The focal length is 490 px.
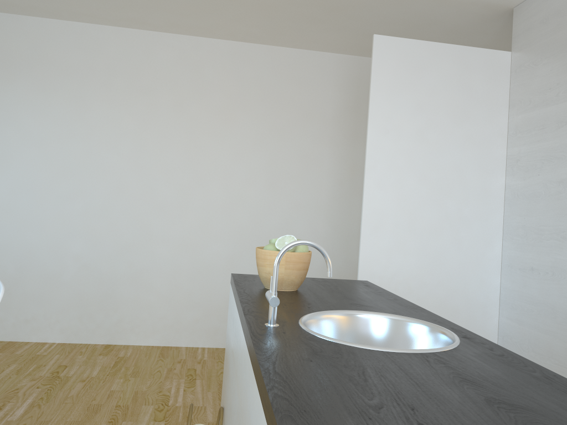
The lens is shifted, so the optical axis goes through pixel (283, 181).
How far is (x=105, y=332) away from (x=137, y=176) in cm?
134

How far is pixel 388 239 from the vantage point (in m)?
3.10

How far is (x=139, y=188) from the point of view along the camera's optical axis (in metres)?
4.20

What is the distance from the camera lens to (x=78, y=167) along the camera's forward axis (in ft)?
13.6

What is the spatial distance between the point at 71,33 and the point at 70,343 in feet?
8.56

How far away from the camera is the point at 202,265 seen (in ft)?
14.0

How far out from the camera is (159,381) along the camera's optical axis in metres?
3.36

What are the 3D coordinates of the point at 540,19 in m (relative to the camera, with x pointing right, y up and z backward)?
(1.58, 1.00, -3.01)

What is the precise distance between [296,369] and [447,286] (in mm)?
2504

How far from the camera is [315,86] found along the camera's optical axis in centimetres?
447

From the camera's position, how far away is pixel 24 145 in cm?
408

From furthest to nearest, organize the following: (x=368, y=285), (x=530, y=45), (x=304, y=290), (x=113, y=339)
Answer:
1. (x=113, y=339)
2. (x=530, y=45)
3. (x=368, y=285)
4. (x=304, y=290)

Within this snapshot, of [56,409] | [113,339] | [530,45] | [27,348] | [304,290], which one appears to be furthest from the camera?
[113,339]

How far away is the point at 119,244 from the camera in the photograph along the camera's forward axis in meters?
4.16

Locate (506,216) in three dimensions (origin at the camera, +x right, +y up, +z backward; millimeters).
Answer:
(1454, -225, -3189)

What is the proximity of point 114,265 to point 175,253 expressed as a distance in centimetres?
51

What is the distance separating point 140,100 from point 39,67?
2.86ft

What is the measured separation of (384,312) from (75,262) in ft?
10.9

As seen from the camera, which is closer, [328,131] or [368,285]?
[368,285]

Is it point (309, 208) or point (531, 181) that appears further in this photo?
point (309, 208)

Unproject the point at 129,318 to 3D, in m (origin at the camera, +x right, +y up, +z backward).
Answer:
(-1.30, -1.16, -4.14)

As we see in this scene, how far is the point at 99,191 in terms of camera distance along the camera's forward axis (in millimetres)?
4155

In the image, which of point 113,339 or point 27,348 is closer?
point 27,348
